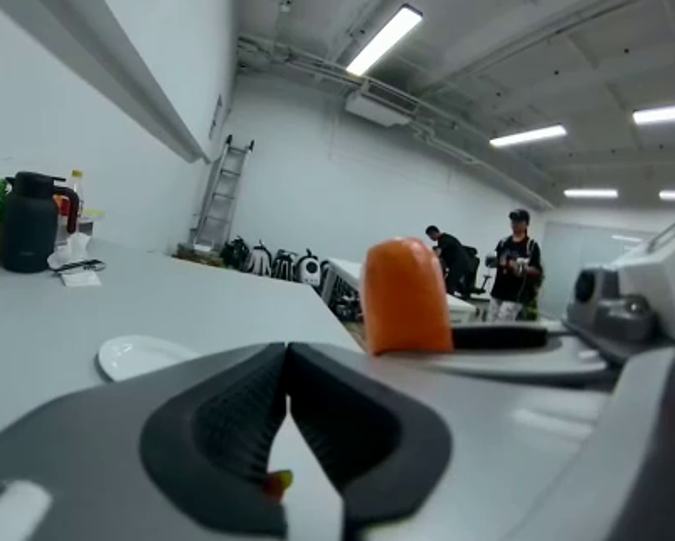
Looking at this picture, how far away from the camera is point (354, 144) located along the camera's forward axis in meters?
3.75

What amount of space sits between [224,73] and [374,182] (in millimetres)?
2752

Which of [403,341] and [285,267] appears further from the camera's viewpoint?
[285,267]

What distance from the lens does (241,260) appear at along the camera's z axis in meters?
2.98

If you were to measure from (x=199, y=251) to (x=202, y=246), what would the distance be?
114 millimetres

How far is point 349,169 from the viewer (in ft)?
12.45

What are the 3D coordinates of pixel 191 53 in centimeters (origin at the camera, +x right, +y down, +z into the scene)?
(-82.2, -128.0, 98.5)

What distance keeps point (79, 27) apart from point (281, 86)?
11.590ft

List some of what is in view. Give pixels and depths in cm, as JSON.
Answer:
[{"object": "plate", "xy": [143, 356], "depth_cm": 30.6}, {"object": "sausage", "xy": [404, 294], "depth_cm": 13.0}]

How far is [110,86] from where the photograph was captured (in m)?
0.59

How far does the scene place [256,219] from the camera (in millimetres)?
3433

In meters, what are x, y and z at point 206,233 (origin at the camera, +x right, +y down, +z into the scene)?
(-1.822, -0.477, 3.206)

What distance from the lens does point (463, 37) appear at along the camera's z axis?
6.607 ft

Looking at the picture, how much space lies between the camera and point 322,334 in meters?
0.61

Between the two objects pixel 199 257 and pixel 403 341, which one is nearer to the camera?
pixel 403 341

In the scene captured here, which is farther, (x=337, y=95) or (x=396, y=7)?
(x=337, y=95)

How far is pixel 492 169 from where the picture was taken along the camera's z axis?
14.655 ft

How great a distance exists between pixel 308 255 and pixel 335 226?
0.64 m
